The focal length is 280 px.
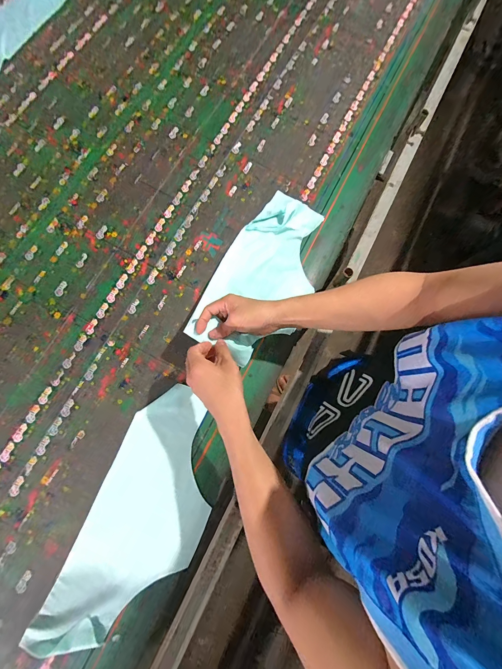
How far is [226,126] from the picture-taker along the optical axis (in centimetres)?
66.7

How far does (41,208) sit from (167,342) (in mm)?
419

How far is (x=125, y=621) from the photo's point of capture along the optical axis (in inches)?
17.77

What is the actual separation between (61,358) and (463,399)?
2.082 ft

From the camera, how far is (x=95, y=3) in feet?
2.41

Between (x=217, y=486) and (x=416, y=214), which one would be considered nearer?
(x=217, y=486)

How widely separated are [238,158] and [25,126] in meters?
0.51

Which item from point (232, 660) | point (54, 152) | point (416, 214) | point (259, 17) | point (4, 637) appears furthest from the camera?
point (416, 214)

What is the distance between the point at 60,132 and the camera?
0.65 metres

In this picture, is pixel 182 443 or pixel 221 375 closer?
pixel 221 375

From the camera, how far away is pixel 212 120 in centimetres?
67.1

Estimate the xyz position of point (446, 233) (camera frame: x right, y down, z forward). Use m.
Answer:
(1.244, -0.641, 1.753)

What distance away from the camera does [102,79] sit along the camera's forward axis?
694 millimetres

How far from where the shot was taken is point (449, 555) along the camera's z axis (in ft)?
0.56

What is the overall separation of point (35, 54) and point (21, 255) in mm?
556

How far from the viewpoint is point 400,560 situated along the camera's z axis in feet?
0.62

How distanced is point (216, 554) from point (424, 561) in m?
0.43

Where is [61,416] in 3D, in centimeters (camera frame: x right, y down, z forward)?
(-35.9, 15.6, 52.0)

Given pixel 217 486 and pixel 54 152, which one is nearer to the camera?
pixel 217 486

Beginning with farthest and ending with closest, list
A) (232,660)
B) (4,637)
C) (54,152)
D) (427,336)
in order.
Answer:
(232,660) → (54,152) → (4,637) → (427,336)

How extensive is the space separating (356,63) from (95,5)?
0.71 meters

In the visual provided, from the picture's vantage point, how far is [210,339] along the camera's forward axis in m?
0.46

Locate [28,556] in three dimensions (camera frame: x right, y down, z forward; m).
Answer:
(-0.381, 0.380, 0.472)
